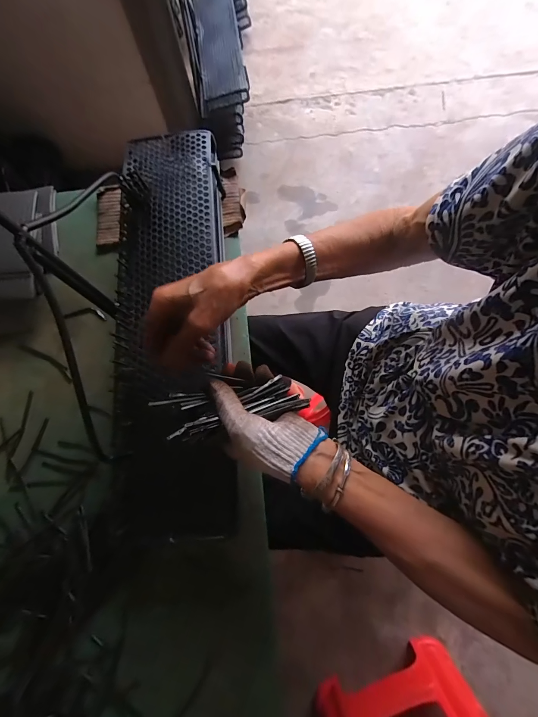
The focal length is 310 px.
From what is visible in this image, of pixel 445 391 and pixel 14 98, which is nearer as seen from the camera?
pixel 445 391

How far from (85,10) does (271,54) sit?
1.049m

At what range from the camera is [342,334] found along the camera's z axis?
528mm

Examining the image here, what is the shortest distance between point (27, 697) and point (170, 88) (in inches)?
61.54

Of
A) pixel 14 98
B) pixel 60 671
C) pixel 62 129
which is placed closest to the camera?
pixel 60 671

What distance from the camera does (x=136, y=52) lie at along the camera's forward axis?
108.5cm

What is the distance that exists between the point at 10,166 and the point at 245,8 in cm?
154.9

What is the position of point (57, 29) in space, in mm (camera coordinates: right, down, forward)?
(-673, -1052, 981)

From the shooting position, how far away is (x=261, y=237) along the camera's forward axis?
1.276 meters

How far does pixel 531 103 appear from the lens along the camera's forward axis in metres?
1.363

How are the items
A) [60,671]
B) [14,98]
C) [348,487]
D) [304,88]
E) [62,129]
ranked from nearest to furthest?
[348,487] < [60,671] < [14,98] < [62,129] < [304,88]

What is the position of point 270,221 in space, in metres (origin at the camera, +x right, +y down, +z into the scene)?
(0.004, -0.567, 1.270)

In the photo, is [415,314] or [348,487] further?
[415,314]

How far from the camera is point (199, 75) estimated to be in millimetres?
1119

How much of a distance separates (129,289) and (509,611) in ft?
1.728

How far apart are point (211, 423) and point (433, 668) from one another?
36.92 inches

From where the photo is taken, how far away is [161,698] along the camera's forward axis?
1.260 feet

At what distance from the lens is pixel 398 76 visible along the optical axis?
59.05 inches

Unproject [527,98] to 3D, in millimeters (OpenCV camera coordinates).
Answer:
(1153, -1161, 1369)

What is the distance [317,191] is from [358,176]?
182mm

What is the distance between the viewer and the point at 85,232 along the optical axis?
1.856ft

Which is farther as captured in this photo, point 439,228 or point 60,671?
point 60,671

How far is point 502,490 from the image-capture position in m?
0.242
